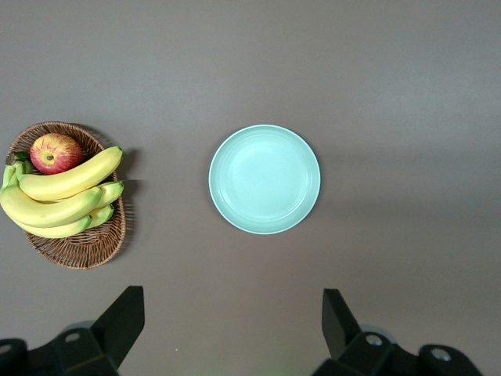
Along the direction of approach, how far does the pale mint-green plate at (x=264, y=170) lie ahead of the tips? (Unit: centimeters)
40.1
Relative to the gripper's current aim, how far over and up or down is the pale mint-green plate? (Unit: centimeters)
right 3.2, up 6.6
